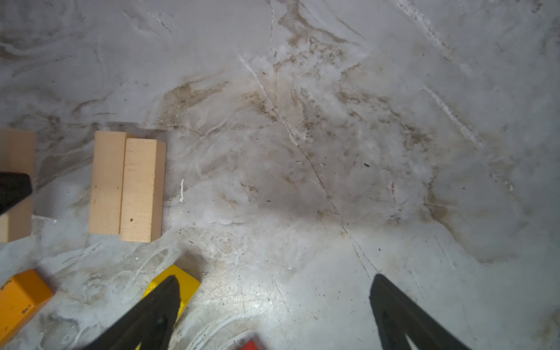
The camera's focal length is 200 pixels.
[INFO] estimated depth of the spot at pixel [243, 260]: 165 mm
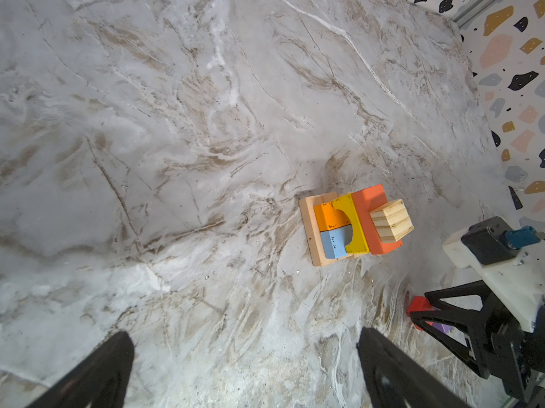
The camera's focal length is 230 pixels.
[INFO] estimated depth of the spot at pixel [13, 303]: 143 mm
